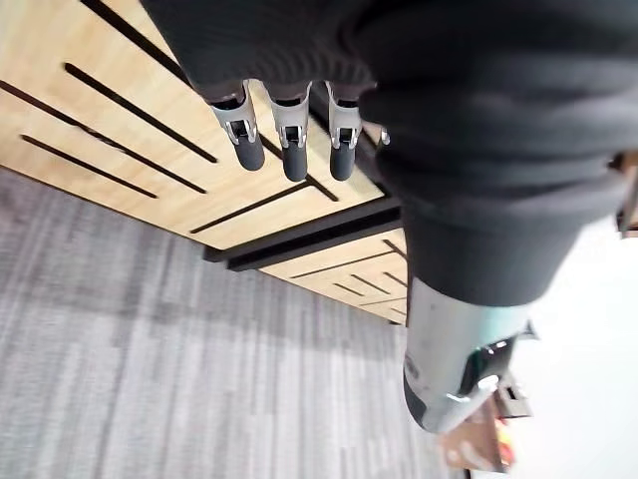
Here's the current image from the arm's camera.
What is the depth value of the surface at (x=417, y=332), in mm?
Roughly 89 millimeters.

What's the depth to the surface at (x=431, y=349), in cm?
Roughly 8.7 centimeters.

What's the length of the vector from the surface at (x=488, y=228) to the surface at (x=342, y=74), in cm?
Roughly 4.5 centimeters.

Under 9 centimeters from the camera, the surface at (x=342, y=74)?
Yep.

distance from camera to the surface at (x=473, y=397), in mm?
Roughly 90 millimeters.

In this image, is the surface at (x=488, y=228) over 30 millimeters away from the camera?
Yep.

